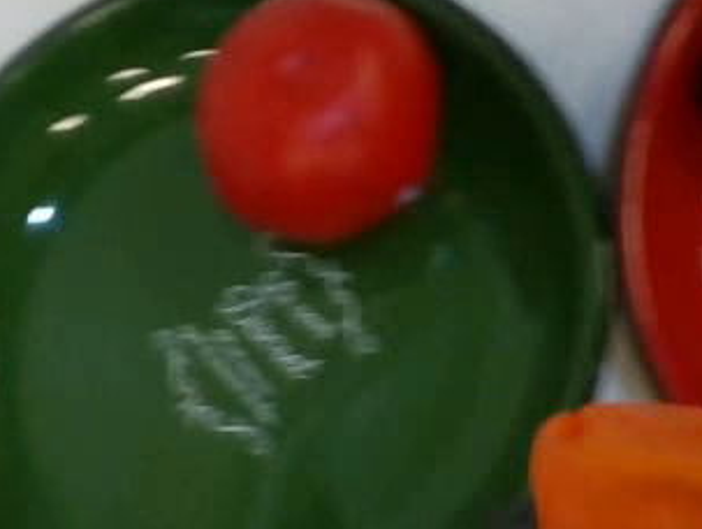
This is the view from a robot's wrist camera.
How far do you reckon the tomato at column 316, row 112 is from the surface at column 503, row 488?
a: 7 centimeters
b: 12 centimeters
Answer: b: 12 centimeters
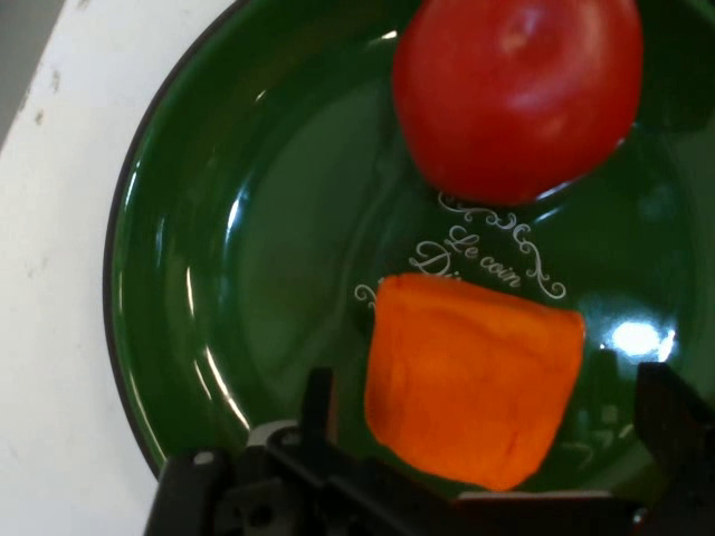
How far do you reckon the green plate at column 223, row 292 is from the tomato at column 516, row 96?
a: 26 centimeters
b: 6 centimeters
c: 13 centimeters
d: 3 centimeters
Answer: c: 13 centimeters
